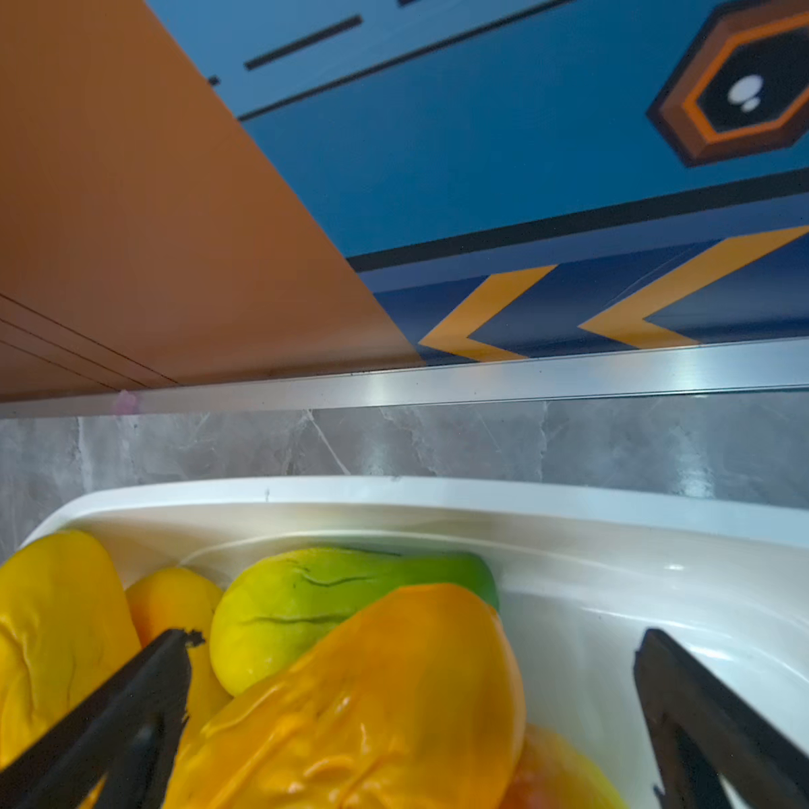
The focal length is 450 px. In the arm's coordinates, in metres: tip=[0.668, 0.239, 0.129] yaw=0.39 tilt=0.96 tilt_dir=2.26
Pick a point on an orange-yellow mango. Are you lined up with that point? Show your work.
Orange-yellow mango: at (373, 707)
Going straight down, the gripper lands at: (453, 647)
Error right in the picture ≈ -0.017 m
Error up in the picture ≈ -0.012 m
Picture right, in the arm's axes = (cos(yaw), sin(yaw)) = (cos(0.39), sin(0.39)) = (0.925, 0.380)
Picture up, in the arm's axes = (-sin(yaw), cos(yaw)) = (-0.380, 0.925)
Move = error right × picture right + error up × picture up = -0.017 × (0.925, 0.380) + (-0.012) × (-0.380, 0.925) = (-0.011, -0.018) m
Goal = tip + move = (0.668, 0.239) + (-0.011, -0.018) = (0.657, 0.221) m
Length of the move = √((-0.011)² + (-0.018)²) = 0.021 m
Lined up (within 0.02 m)? 0.021 ≥ 0.02, so no
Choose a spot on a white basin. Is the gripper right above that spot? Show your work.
White basin: at (480, 493)
Going straight down, the gripper lands at: (453, 647)
Error right in the picture ≈ 0.008 m
Error up in the picture ≈ 0.037 m
Picture right, in the arm's axes = (cos(yaw), sin(yaw)) = (cos(0.39), sin(0.39)) = (0.925, 0.380)
Picture up, in the arm's axes = (-sin(yaw), cos(yaw)) = (-0.380, 0.925)
Move = error right × picture right + error up × picture up = 0.008 × (0.925, 0.380) + 0.037 × (-0.380, 0.925) = (-0.007, 0.037) m
Goal = tip + move = (0.668, 0.239) + (-0.007, 0.037) = (0.661, 0.276) m
Length of the move = √((-0.007)² + 0.037²) = 0.038 m
Lined up (within 0.02 m)? 0.038 ≥ 0.02, so no
